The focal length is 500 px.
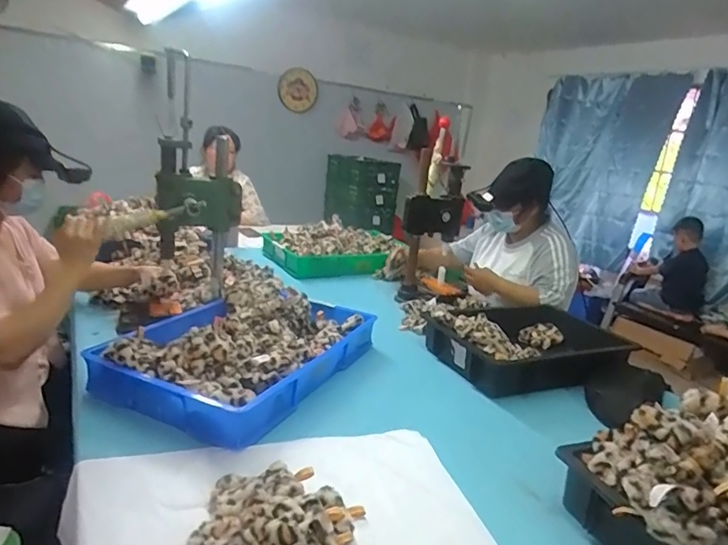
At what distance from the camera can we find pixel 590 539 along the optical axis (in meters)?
0.702

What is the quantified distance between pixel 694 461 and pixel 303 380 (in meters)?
0.622

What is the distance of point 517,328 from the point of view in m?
1.435

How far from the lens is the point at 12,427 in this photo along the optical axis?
3.590ft

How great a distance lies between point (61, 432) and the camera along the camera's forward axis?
1.121 m

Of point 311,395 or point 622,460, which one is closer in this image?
point 622,460

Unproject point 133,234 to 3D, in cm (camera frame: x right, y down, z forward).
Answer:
(-76.4, -12.7, 165.5)

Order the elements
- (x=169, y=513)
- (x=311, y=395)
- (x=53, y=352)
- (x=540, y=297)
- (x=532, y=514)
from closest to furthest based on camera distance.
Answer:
1. (x=169, y=513)
2. (x=532, y=514)
3. (x=311, y=395)
4. (x=53, y=352)
5. (x=540, y=297)

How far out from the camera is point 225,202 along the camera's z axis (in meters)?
1.235

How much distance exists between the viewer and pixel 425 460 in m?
0.828

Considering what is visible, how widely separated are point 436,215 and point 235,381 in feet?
3.067

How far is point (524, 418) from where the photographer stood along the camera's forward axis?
1.006 m

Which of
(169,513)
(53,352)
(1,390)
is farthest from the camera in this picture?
(53,352)

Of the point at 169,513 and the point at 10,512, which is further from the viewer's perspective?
the point at 10,512

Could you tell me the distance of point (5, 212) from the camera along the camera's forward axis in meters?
1.130

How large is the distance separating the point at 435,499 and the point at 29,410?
93.7 centimetres

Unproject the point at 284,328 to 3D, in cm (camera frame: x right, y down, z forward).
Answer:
(-18.3, 12.9, 114.3)

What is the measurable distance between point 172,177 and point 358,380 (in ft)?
2.137

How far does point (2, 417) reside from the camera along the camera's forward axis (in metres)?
1.094

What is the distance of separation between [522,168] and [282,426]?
1260 mm

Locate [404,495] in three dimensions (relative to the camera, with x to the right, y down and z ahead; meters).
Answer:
(0.061, 0.334, 0.747)

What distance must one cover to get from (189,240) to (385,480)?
3.874 ft

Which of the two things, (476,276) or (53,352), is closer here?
(53,352)
